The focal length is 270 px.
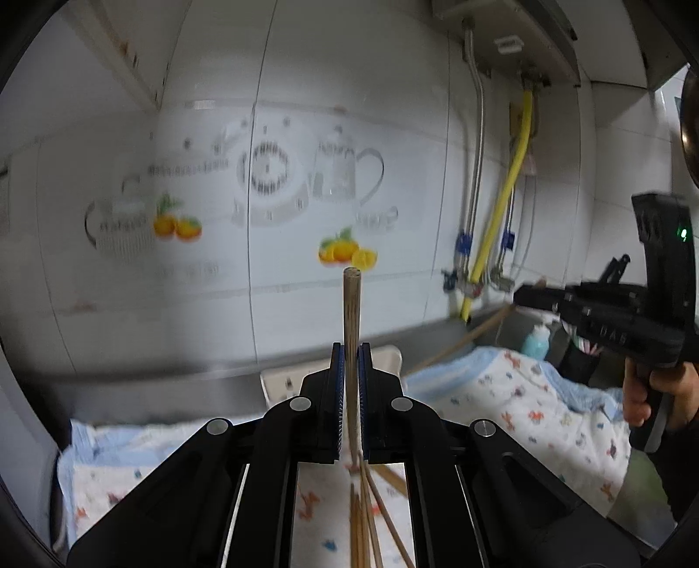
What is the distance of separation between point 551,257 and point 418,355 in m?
0.422

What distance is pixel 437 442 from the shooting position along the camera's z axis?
0.200 feet

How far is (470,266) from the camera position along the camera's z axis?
554 mm

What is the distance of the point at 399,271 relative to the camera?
1.515ft

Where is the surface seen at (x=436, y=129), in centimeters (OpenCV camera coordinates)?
(14.6, -26.8, 39.9)

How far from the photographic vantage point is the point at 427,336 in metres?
0.518

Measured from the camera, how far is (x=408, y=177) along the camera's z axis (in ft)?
1.334

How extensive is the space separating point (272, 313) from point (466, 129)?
0.484 m

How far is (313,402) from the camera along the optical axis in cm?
8.2

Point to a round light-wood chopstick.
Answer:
[352,315]

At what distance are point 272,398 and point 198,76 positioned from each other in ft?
1.388

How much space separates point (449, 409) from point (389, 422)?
0.455 meters

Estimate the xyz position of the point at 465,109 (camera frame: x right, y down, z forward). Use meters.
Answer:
(0.223, -0.342, 0.414)

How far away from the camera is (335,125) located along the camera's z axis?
324 mm

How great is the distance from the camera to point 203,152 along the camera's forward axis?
0.259 meters

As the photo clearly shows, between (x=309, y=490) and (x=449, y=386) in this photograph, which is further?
(x=449, y=386)

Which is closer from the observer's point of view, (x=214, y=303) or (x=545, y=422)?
(x=214, y=303)

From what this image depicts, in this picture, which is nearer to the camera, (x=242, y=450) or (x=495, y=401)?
(x=242, y=450)
